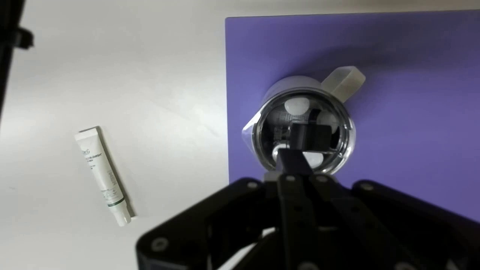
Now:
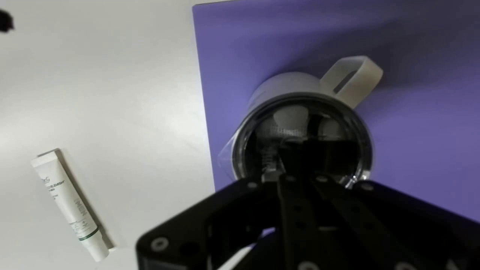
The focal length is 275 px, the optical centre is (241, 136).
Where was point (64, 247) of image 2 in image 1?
[91, 214]
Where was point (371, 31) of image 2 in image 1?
[362, 48]
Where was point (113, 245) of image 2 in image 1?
[135, 214]
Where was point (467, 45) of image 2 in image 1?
[434, 64]
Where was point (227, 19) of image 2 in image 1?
[250, 30]
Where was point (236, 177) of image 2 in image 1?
[254, 148]
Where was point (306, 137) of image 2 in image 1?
[307, 121]
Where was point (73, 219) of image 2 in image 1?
[105, 187]
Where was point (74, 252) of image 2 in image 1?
[99, 218]
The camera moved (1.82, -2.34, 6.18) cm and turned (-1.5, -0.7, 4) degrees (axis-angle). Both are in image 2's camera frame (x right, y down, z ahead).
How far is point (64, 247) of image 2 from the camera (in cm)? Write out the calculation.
Match in image 1: (91, 214)
Lens distortion: small
With the camera's turn undone = (91, 214) rotated by (1.5, 0.7, -4) degrees = (102, 216)
Disparity in x = 102 - 64 = 38 px
Pixels from centre = 102 - 241 = -139 px
Depth = (focal length · move right - pixels from centre · move ahead) / disparity = (275 · 1.82 - (-139) · 6.18) / 38 = (500.5 - (-859.02)) / 38 = 1359.52 / 38 = 35.8 cm
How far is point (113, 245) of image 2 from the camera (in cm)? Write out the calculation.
Match in image 1: (135, 214)
Lens distortion: small
With the camera's turn undone = (135, 214) rotated by (1.5, 0.7, -4) degrees = (145, 213)
Disparity in x = 145 - 113 = 32 px
Pixels from centre = 145 - 241 = -96 px
Depth = (focal length · move right - pixels from centre · move ahead) / disparity = (275 · 1.82 - (-96) · 6.18) / 32 = (500.5 - (-593.28)) / 32 = 1093.78 / 32 = 34.2 cm
